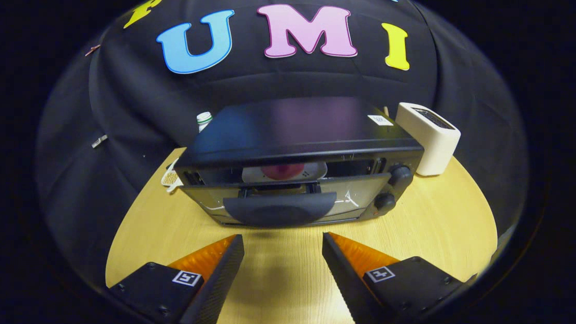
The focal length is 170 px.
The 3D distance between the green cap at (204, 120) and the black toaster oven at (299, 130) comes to 25.5 cm.
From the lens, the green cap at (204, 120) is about 34.6 cm away.
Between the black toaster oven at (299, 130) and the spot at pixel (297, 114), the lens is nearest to the black toaster oven at (299, 130).
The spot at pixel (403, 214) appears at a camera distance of 28.3 cm.
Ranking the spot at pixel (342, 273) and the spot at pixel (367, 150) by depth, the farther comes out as the spot at pixel (367, 150).
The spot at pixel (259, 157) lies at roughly 17.5 cm from the camera.
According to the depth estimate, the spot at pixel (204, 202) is 21.1 cm from the camera.
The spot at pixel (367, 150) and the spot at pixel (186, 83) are 69.4 cm apart.
